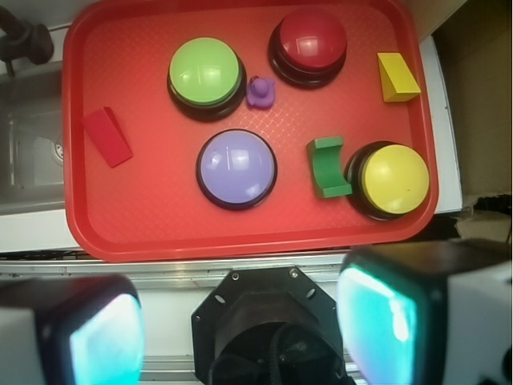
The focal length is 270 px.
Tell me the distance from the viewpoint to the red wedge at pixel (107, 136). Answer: Close to 0.299 meters.
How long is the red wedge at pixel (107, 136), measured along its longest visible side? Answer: I'd say 0.067 meters.
